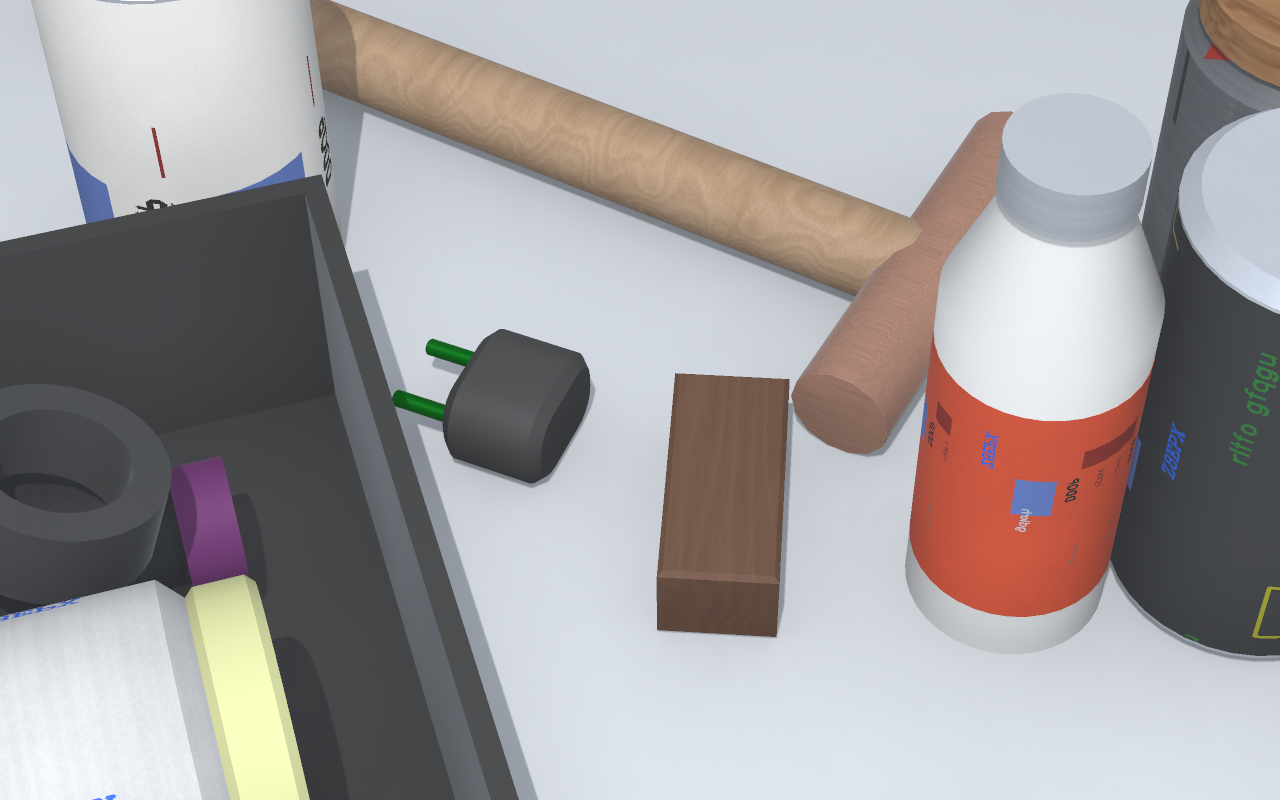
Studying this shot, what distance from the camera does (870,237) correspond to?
0.642 metres

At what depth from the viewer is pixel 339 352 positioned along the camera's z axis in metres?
0.589

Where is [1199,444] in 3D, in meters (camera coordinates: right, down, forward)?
(0.122, 0.010, 0.536)

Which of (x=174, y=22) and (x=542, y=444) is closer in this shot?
(x=174, y=22)

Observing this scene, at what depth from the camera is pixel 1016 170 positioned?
19.21 inches

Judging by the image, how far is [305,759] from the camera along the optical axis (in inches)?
22.15

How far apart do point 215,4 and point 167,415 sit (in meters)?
0.112

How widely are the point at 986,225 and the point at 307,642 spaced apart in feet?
0.631

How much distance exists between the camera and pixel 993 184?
652 millimetres

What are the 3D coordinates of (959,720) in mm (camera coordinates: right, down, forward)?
(74, 74, 572)

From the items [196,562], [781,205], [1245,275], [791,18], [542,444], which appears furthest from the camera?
[791,18]

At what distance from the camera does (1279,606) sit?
562 millimetres

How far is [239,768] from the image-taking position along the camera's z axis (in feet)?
1.568

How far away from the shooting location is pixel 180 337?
1.983ft

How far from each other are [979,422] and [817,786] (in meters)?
0.095

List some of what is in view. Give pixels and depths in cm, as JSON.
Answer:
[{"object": "charger", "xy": [508, 403], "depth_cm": 60.4}, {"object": "bottle", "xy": [1037, 382], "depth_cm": 51.2}]

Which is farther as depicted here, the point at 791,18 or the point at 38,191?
the point at 791,18

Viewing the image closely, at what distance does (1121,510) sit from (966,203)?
10.5 cm
